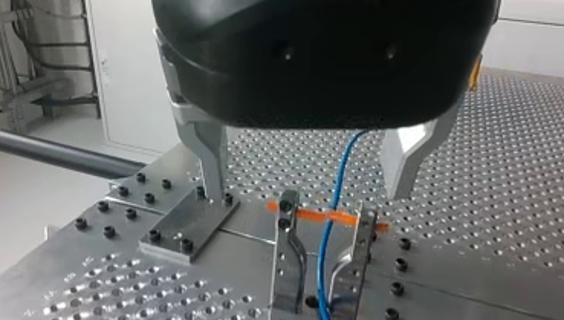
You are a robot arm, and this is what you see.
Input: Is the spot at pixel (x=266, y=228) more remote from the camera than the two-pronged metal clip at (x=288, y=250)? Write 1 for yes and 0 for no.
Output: 1
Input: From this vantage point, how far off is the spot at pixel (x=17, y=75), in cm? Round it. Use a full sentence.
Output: From the viewpoint of this photo, the spot at pixel (x=17, y=75) is 225 cm away.
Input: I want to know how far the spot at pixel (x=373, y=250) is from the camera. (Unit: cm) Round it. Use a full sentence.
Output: The range from the camera to the spot at pixel (x=373, y=250) is 40 cm.
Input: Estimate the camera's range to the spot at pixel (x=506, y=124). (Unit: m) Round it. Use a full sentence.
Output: The camera sees the spot at pixel (x=506, y=124) at a depth of 0.68 m.
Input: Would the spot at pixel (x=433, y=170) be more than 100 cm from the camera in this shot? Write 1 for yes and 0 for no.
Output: 0
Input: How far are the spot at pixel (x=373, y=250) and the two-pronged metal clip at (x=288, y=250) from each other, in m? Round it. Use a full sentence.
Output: The spot at pixel (x=373, y=250) and the two-pronged metal clip at (x=288, y=250) are 0.26 m apart.
